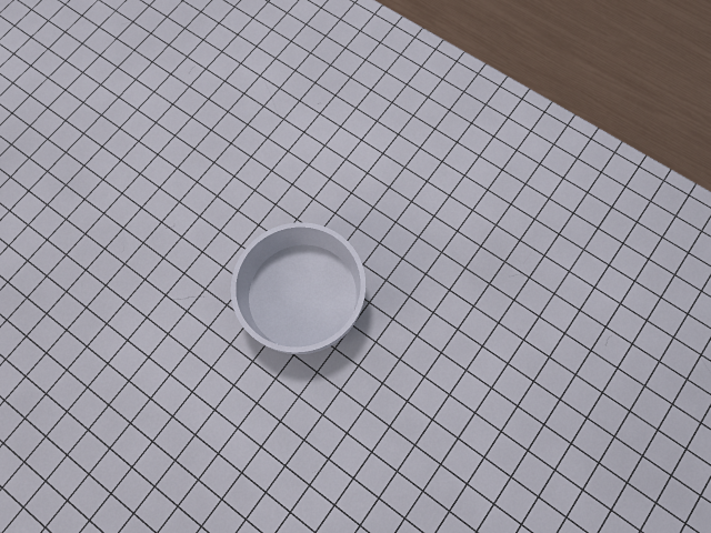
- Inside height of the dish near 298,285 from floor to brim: 1.7 centimeters
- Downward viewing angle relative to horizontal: 71°
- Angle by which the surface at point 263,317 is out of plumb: 90°
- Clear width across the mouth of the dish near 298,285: 5.6 centimeters
